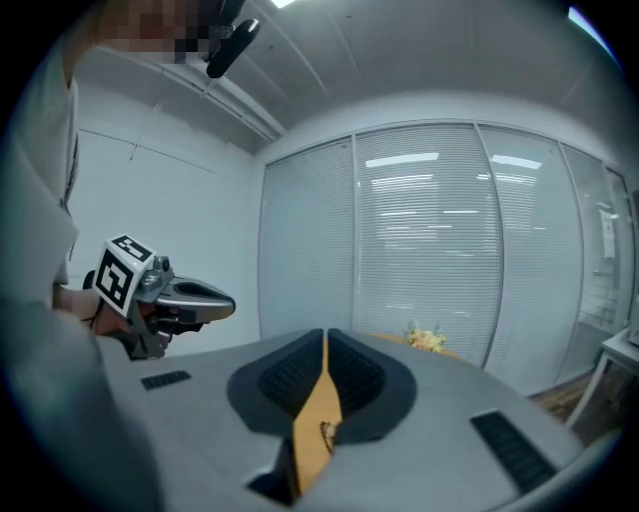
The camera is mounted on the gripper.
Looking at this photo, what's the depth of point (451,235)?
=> Estimated at 81.6 centimetres.
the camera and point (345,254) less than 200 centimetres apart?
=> yes
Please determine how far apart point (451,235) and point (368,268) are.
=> About 61.9 centimetres.
